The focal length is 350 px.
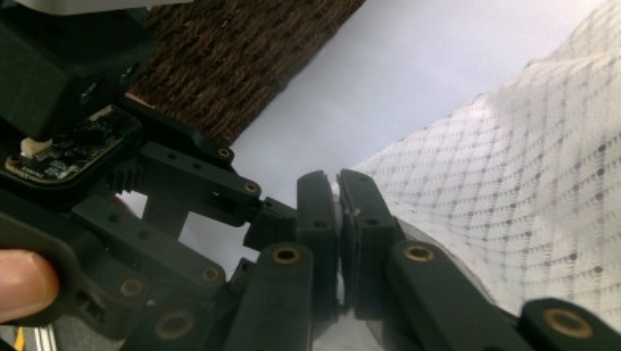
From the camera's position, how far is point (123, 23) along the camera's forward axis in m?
0.081

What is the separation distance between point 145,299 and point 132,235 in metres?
0.016

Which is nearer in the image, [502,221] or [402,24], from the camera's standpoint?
[502,221]

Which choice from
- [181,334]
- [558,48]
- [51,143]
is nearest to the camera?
[181,334]

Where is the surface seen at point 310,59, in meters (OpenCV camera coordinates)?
(0.000, -0.086, 0.258)

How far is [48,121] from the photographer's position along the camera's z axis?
70 millimetres

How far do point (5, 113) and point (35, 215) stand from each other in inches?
0.87

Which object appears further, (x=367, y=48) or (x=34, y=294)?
(x=367, y=48)

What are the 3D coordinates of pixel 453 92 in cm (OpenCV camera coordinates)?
(8.0, -4.6, 19.6)

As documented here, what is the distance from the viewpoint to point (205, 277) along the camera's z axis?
0.086 m

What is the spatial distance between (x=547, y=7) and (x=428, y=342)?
212mm

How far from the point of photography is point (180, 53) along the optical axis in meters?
0.199

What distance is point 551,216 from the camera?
0.145 meters

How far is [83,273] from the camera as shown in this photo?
0.072 meters

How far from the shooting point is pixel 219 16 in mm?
202

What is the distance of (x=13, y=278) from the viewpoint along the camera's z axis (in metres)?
0.069

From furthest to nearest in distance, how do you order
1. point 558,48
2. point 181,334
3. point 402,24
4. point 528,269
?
point 402,24
point 558,48
point 528,269
point 181,334

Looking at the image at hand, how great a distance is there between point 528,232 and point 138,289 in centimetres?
15.1

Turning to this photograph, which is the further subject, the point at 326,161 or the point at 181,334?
the point at 326,161

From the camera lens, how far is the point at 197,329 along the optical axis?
2.49 inches

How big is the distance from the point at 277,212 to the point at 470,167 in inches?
4.01

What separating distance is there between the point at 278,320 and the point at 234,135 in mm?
205

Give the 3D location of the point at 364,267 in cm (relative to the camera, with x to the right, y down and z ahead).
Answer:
(1.4, 2.4, 9.0)
